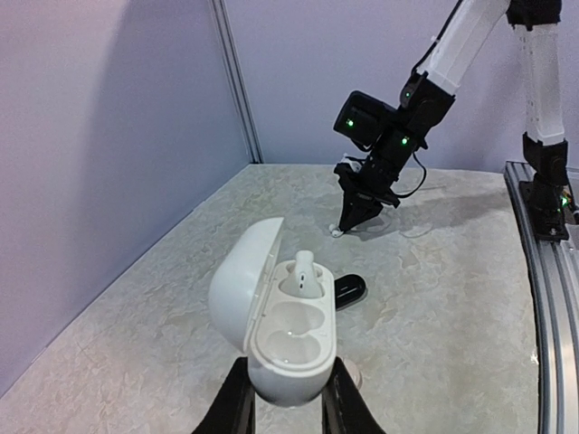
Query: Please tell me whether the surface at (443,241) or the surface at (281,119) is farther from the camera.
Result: surface at (281,119)
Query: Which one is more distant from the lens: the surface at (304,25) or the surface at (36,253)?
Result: surface at (304,25)
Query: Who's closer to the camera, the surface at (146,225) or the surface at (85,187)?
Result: surface at (85,187)
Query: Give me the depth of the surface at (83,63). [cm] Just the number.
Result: 45.1
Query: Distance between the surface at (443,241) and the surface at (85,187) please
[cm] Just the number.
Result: 64.7
